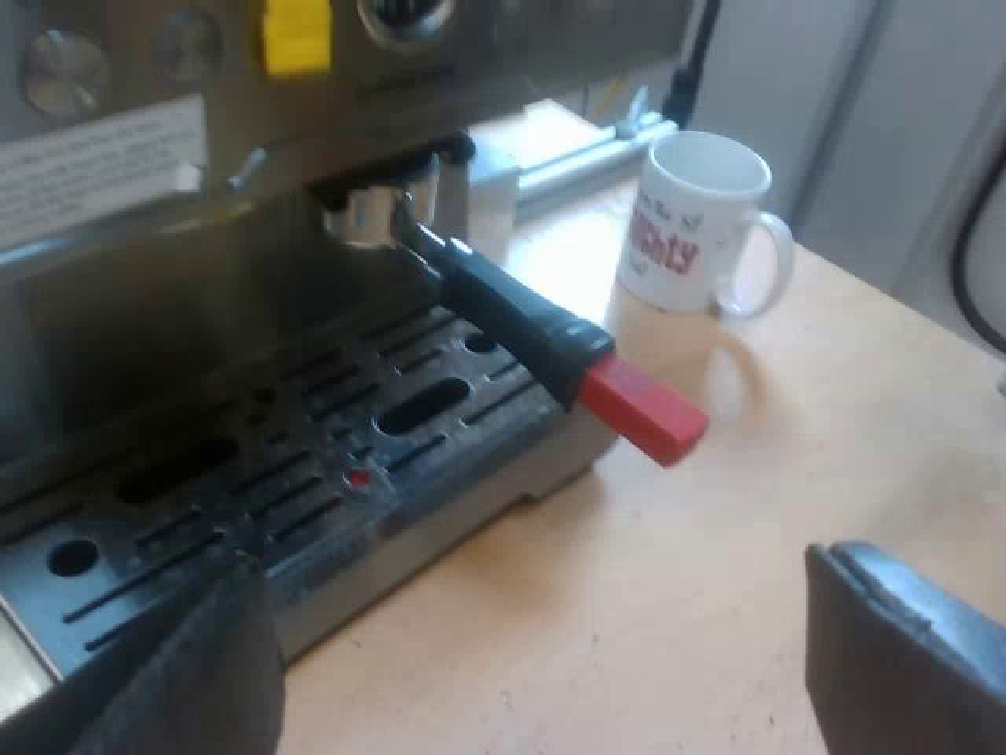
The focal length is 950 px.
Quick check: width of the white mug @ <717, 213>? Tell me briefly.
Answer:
Best guess: 10.4 cm.
